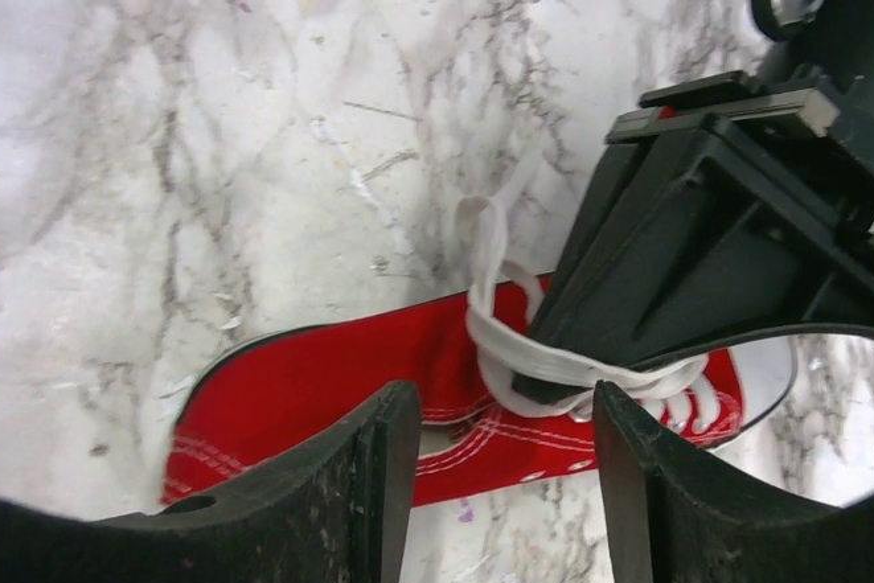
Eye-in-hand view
Measure the sideways offset of the shoe near (284, 384) from the jaws. Answer in centimeters. No need to be exact. Use signs: + is left.
6
Along the line the hand is pointing, how far ahead of the fingertips does the shoe near (284, 384) lie, in centimeters? No need to be exact.
1
